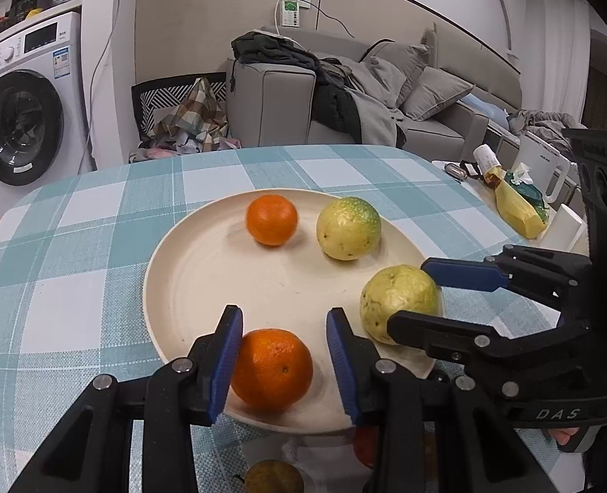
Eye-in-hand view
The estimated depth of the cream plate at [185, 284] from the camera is 170 millimetres.
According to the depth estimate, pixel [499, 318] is 191 millimetres from the camera.
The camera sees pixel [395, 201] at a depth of 312 millimetres.
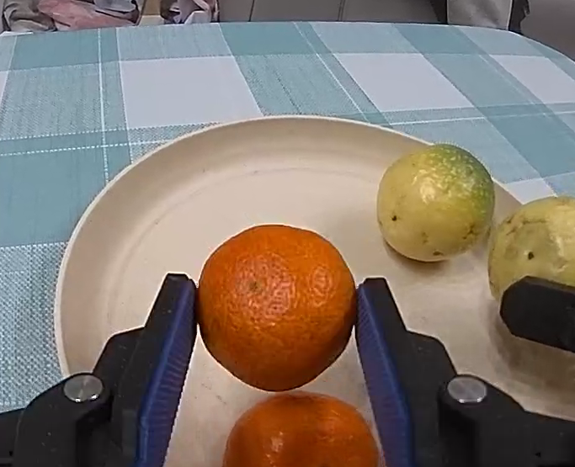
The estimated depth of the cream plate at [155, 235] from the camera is 202 millimetres.
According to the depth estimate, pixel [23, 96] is 263 millimetres from the camera.
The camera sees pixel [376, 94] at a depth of 318 millimetres.
